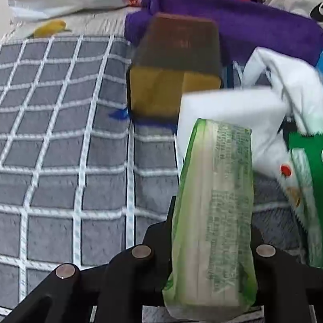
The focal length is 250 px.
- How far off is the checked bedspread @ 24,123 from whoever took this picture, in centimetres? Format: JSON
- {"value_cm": 22.5}
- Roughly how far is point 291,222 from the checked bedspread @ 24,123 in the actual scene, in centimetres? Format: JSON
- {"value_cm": 26.2}
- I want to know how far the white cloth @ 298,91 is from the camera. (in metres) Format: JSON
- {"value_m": 0.196}
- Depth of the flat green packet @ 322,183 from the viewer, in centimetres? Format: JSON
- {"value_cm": 15.9}
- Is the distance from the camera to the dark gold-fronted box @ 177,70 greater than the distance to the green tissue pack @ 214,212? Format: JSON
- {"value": true}
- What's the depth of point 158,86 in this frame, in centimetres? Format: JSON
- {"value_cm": 20.0}
